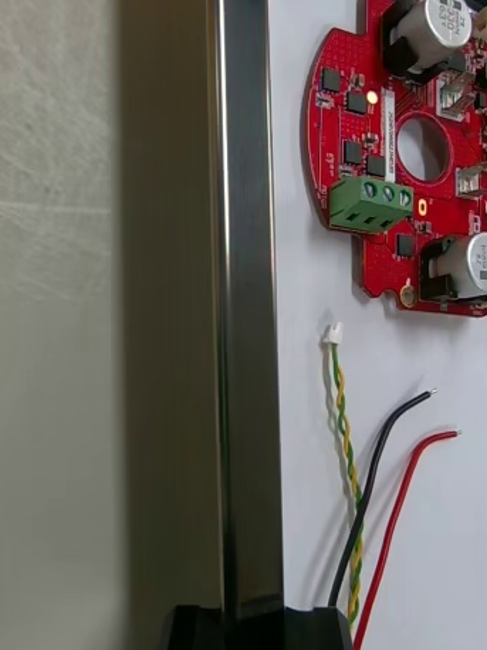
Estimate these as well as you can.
The estimated depth of the spot at <51, 395> from the camera is 108 mm.
As the crow flies, the spot at <51, 395> to the spot at <386, 566> is 108 mm.
Along the camera's viewing axis, the spot at <124, 510> is 114 mm out.
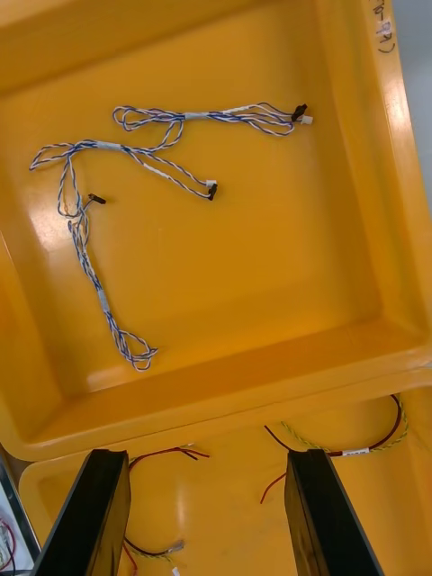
The estimated depth of the spot at <382, 227> from the camera is 269 mm.
As the crow flies, the spot at <47, 65> to the spot at <45, 384> is 266 mm.
Along the camera's viewing axis, the spot at <226, 345> is 317 mm out.
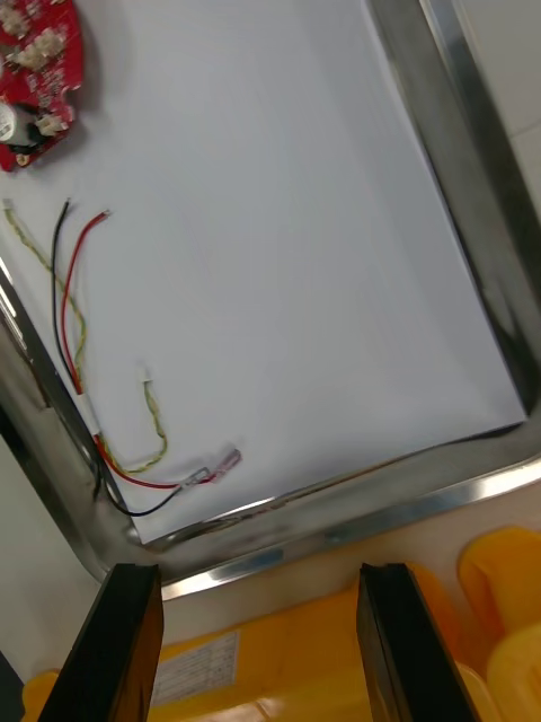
The estimated depth of the spot at <415, 281> from the camera is 201 mm.
As the crow flies, the spot at <415, 281> to the spot at <486, 617> is 163 mm.
Along the camera's viewing axis, the spot at <212, 628> is 272 mm out.
